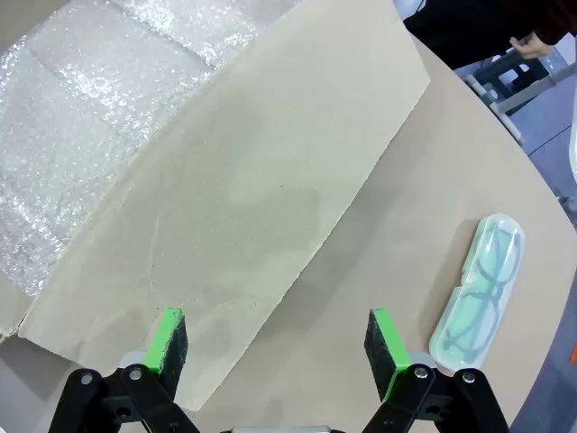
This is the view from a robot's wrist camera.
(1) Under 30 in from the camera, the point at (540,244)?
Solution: Yep
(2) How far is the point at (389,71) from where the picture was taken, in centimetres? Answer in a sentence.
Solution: The depth of the point at (389,71) is 22.1 cm.
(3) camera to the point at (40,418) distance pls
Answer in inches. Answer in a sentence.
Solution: The distance from the camera to the point at (40,418) is 7.4 in.
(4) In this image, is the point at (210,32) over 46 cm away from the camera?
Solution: Nope
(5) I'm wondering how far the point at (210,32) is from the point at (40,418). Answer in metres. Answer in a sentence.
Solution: The segment joining the point at (40,418) and the point at (210,32) has a length of 0.372 m.
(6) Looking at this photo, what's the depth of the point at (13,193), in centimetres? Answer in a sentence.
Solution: Seen from the camera, the point at (13,193) lies at a depth of 18.9 cm.
